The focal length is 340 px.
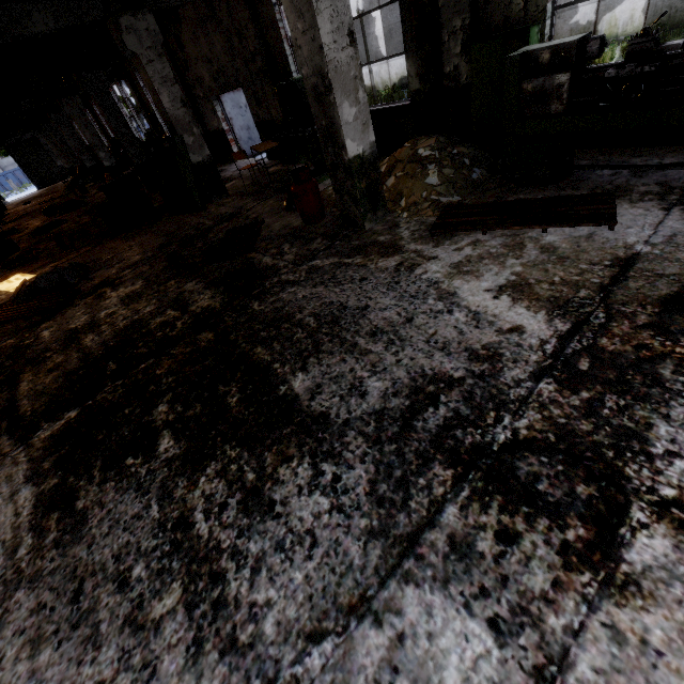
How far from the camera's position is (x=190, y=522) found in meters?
2.41

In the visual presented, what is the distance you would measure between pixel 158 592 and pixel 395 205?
18.7 ft

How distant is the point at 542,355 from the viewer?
8.78 feet

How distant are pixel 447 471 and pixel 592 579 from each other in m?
0.82

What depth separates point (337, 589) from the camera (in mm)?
1872

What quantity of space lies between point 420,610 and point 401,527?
400mm

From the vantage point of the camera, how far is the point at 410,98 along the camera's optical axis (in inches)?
277

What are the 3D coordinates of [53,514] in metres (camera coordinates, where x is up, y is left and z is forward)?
(-1.41, 2.35, 2.79)

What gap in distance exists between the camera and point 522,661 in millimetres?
1489

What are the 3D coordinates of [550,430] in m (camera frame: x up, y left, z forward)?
(-0.57, -1.35, 2.21)

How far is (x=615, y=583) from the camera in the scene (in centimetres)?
160

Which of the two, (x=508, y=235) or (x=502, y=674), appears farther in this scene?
(x=508, y=235)

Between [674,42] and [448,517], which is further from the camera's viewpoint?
[674,42]

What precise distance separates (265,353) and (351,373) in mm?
1079

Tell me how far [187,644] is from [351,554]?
3.27ft

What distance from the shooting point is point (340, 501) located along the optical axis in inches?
87.9

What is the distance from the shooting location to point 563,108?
4.27 m

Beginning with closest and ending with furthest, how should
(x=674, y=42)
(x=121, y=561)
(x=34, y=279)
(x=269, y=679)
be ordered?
1. (x=269, y=679)
2. (x=121, y=561)
3. (x=674, y=42)
4. (x=34, y=279)

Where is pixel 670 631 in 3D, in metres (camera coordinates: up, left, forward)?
(-1.22, -1.38, 1.44)

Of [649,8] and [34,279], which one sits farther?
[649,8]

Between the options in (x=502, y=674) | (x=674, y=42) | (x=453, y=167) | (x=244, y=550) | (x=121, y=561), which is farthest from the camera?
(x=453, y=167)

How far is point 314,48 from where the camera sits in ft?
13.3

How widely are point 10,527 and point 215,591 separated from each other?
2121 millimetres
